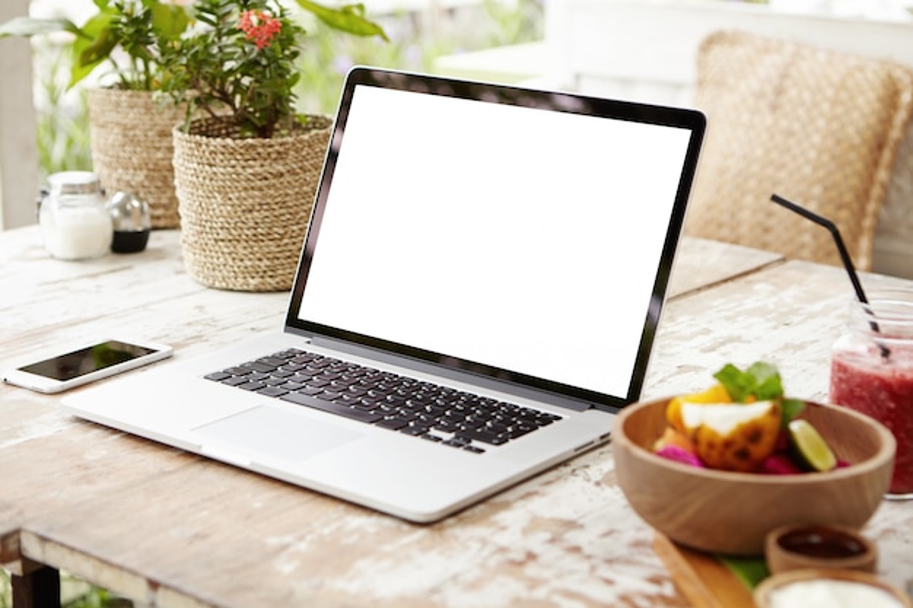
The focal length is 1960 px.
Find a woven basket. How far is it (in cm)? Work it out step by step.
Location: (245, 201)
Edge pixels: (228, 287), (258, 139)
Size in pixels = sqrt((258 - 228)^2 + (287 - 139)^2) = 151 px
Actual size ≈ 14.3 cm
Distance = focal length * actual size / size in pixels = 1960 * 14.3 / 151 = 185.6 cm
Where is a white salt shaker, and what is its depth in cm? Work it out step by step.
Location: (75, 216)
Edge pixels: (70, 171), (79, 258)
Size in pixels = sqrt((79 - 70)^2 + (258 - 171)^2) = 87 px
Actual size ≈ 8.7 cm
Distance = focal length * actual size / size in pixels = 1960 * 8.7 / 87 = 196.0 cm
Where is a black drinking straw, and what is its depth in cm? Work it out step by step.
Location: (842, 255)
Edge pixels: (776, 194), (890, 353)
Size in pixels = sqrt((890 - 776)^2 + (353 - 194)^2) = 196 px
Actual size ≈ 14.1 cm
Distance = focal length * actual size / size in pixels = 1960 * 14.1 / 196 = 141.0 cm
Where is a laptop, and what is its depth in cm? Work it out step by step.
Location: (444, 299)
Edge pixels: (212, 457), (702, 120)
Size in pixels = sqrt((702 - 212)^2 + (457 - 120)^2) = 595 px
Actual size ≈ 46.6 cm
Distance = focal length * actual size / size in pixels = 1960 * 46.6 / 595 = 153.5 cm
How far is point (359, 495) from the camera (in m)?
1.34
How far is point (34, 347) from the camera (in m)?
1.67
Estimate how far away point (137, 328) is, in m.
1.73
